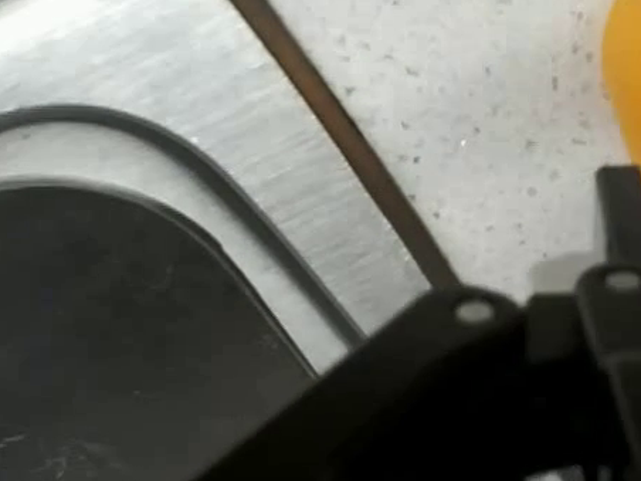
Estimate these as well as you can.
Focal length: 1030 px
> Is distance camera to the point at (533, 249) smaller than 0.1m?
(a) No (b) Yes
a
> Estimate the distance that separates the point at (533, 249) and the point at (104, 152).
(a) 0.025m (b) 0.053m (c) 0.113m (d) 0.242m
c
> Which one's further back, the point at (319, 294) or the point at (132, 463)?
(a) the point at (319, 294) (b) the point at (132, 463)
b
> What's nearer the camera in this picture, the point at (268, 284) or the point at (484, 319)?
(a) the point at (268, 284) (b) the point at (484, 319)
b
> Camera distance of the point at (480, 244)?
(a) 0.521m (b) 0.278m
b
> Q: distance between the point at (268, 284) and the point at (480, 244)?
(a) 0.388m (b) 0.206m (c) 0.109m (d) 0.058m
d
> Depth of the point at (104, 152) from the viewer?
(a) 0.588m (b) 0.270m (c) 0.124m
b
